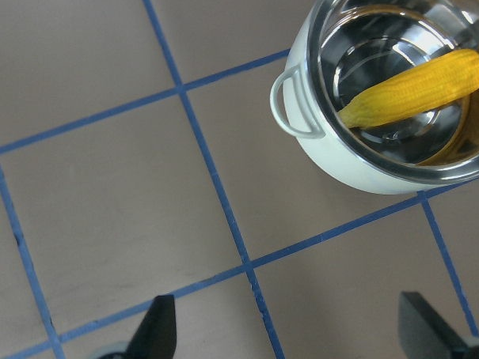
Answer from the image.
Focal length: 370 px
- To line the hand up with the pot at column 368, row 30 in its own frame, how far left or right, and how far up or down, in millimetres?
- Right 121 millimetres, then up 194 millimetres
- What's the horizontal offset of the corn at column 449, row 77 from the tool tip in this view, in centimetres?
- Right 19.4 centimetres
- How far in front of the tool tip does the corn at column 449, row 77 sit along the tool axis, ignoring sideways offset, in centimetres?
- 24.3 centimetres
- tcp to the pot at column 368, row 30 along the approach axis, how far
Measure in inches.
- 11.5 inches
